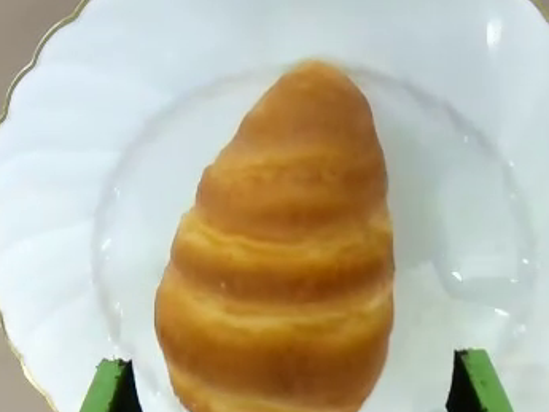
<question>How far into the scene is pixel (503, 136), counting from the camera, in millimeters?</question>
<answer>around 152 millimeters</answer>
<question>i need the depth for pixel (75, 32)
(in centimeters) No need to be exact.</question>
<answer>around 15 centimeters</answer>
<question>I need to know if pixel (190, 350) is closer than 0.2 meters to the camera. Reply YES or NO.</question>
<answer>YES</answer>
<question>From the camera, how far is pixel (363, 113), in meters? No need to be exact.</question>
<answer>around 0.14 meters</answer>
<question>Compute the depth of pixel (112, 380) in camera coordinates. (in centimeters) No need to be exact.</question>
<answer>around 13 centimeters</answer>
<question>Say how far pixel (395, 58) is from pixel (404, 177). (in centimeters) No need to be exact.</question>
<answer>around 4 centimeters</answer>
